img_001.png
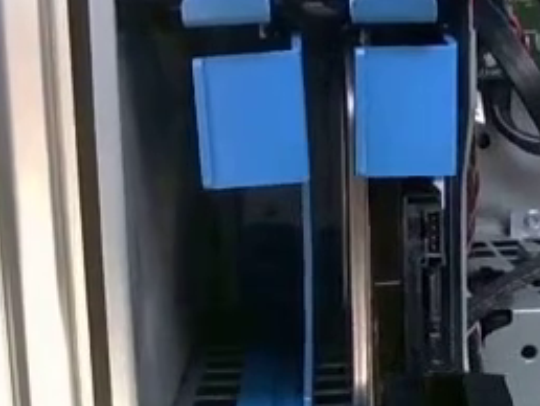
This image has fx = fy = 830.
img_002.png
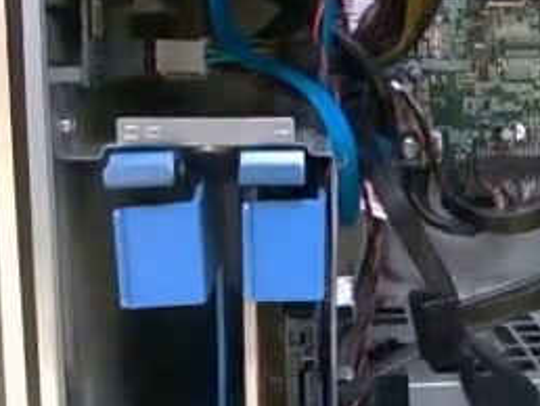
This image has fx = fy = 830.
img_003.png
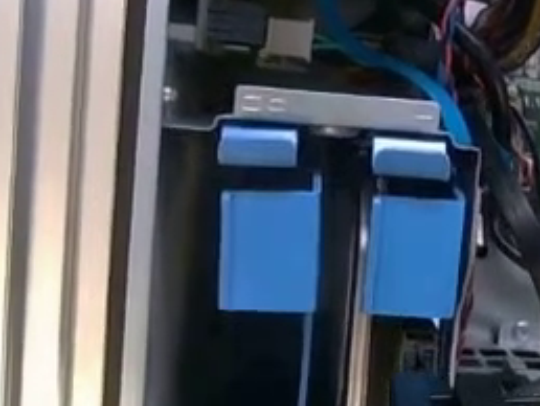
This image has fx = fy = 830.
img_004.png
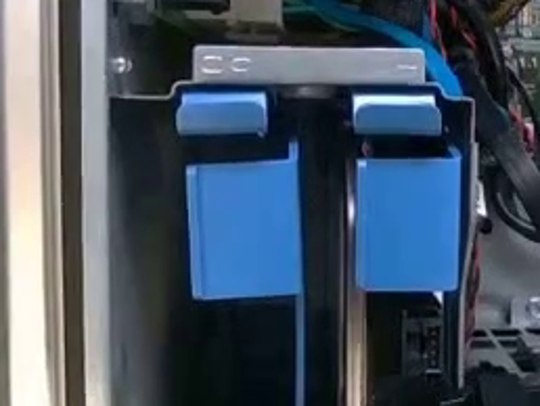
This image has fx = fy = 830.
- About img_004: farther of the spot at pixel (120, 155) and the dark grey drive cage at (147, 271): the dark grey drive cage at (147, 271)
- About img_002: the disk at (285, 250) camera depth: 0.213 meters
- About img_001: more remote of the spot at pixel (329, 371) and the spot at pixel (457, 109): the spot at pixel (329, 371)
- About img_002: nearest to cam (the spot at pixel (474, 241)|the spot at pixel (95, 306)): the spot at pixel (95, 306)
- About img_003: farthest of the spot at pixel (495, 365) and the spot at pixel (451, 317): the spot at pixel (495, 365)
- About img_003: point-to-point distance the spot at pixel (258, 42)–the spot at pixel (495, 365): 0.174 meters
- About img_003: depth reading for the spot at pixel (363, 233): 0.182 meters
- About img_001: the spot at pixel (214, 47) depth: 0.166 meters
